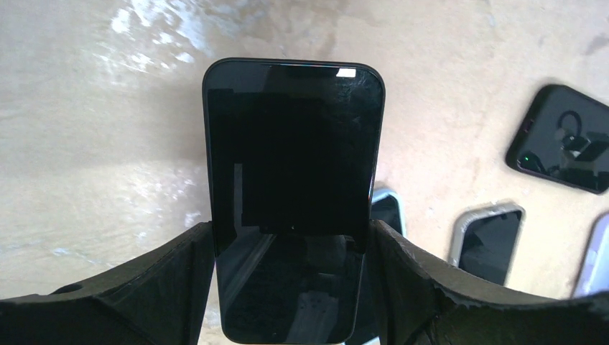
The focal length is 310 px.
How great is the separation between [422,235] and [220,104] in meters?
0.22

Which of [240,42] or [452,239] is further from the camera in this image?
[452,239]

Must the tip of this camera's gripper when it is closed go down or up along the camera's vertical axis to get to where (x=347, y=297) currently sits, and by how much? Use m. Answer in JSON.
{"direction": "down", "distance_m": 0.036}

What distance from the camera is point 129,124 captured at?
0.555ft

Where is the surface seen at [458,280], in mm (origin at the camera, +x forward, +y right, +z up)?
(77, 38, -26)

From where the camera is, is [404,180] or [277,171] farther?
[404,180]

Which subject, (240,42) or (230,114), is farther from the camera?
(240,42)

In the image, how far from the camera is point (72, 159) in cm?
16.7

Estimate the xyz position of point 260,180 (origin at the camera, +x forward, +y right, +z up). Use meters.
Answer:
(0.130, -0.021, -0.002)

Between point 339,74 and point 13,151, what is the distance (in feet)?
0.56

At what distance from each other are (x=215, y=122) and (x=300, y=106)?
34 mm

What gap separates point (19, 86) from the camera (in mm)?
149

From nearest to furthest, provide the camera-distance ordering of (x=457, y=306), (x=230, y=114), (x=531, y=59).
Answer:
(x=457, y=306)
(x=230, y=114)
(x=531, y=59)

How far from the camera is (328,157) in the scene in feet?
0.42

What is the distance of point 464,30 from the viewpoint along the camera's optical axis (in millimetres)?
209

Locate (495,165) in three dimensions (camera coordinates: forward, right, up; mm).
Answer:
(267, 162, 9)

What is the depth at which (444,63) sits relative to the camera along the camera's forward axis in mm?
214

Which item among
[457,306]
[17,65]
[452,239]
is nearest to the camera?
[457,306]

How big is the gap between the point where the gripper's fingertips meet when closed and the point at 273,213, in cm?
1.7

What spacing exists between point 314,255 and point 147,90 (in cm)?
12.4

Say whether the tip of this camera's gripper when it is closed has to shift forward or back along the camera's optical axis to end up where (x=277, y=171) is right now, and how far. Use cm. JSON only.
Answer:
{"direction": "back", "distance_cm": 1.9}

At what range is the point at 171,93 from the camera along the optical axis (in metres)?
0.17

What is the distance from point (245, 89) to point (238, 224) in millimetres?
58

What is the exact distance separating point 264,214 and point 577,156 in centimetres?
30.3

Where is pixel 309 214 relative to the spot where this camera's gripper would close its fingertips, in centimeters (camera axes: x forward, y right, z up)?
(-1.1, 0.8, 0.8)

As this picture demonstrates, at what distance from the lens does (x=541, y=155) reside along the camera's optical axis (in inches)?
10.31

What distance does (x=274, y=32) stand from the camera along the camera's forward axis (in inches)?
6.85
